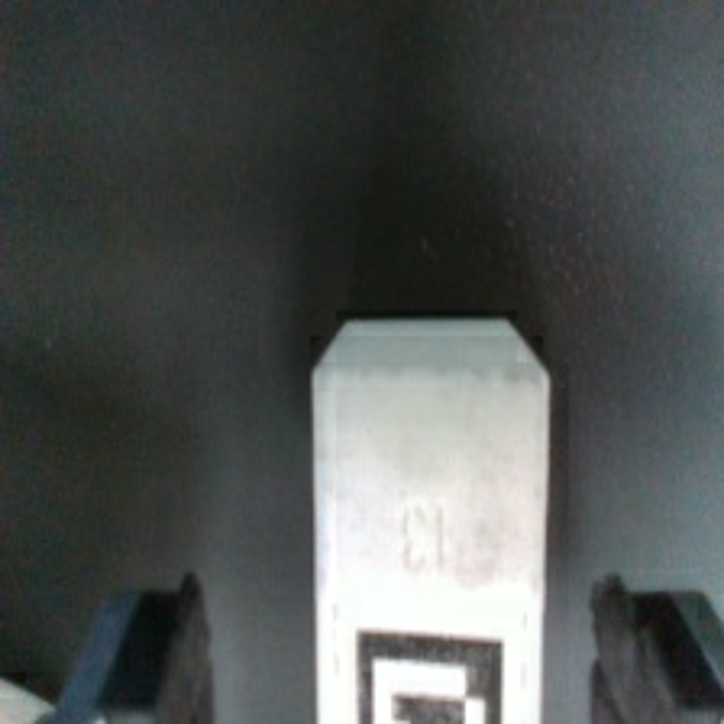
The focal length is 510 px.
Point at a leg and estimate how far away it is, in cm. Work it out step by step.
Location: (428, 454)
Edges: (315, 520), (544, 520)
Span in the image = 544 − 315 = 229 px
Actual span ≈ 3.2 cm
Distance from the camera = focal length × actual span / span in the image = 510 × 3.2 / 229 = 7.1 cm
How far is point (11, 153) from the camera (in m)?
0.10
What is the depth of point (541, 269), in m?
0.10
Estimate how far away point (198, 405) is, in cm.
10.3
